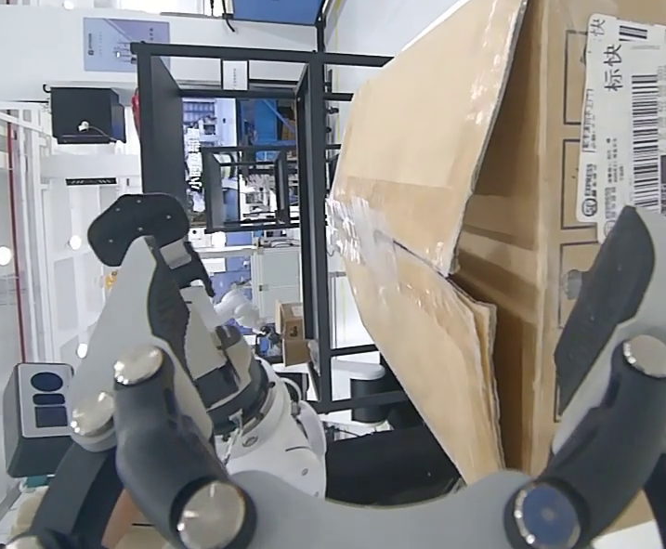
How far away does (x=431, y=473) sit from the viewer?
1.061m

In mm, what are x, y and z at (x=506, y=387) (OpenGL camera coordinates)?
(70, -48, -189)

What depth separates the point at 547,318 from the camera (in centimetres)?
16.5

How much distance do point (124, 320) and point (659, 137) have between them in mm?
187

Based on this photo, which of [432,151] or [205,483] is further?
[432,151]

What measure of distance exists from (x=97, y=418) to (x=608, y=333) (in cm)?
8.6

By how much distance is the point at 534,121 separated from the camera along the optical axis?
0.149 metres

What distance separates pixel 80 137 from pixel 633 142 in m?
4.973

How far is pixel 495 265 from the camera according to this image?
187 mm

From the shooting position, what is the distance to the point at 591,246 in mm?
162

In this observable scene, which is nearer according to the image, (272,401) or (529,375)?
(529,375)

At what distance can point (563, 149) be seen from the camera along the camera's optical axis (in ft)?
0.492

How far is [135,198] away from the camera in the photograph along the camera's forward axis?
0.303 meters

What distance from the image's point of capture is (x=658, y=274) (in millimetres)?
72

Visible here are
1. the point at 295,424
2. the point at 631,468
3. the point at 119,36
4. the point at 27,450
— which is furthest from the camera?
the point at 119,36

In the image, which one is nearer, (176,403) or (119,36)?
(176,403)

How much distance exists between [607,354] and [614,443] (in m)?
0.014

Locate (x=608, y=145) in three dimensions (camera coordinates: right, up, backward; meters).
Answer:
(0.102, 0.045, -0.152)

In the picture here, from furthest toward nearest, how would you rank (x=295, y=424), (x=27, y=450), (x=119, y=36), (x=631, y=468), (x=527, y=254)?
(x=119, y=36) > (x=295, y=424) > (x=27, y=450) > (x=527, y=254) > (x=631, y=468)

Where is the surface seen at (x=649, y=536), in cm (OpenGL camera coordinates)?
(22.7, -19.2, -32.6)

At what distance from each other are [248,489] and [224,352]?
0.791 feet

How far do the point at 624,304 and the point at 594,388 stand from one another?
0.051ft

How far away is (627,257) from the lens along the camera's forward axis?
79 millimetres
